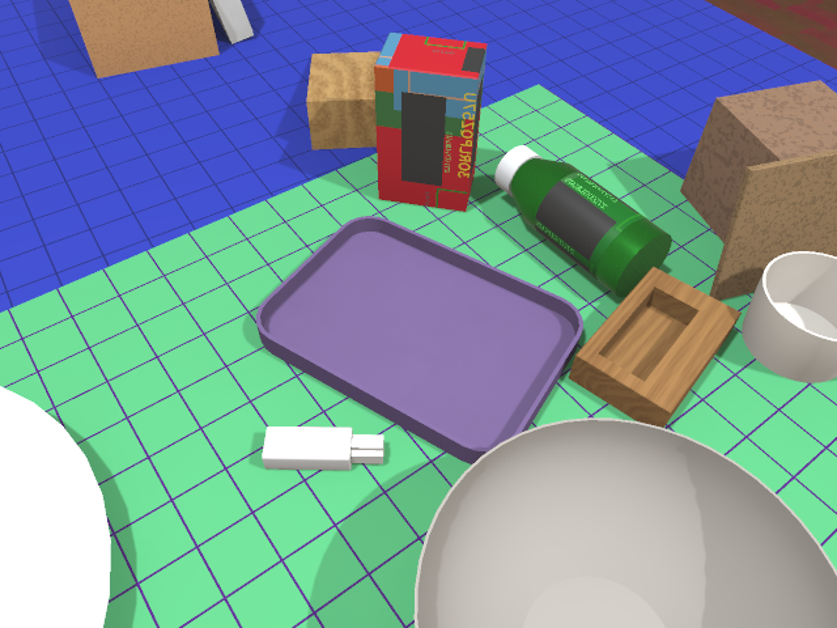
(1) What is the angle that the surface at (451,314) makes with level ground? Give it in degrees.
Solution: 0 degrees
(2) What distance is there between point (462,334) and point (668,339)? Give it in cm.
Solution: 11 cm
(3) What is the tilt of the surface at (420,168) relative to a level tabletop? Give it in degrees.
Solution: 90 degrees
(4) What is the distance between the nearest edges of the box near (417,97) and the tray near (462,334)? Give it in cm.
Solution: 3 cm
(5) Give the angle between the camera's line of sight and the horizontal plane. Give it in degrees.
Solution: 50 degrees
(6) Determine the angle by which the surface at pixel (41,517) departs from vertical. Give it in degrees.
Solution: 75 degrees
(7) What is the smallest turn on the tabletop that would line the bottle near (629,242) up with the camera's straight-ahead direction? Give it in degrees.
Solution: 38 degrees
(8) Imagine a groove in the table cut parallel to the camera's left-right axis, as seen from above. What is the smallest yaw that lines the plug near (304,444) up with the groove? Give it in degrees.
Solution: 0 degrees
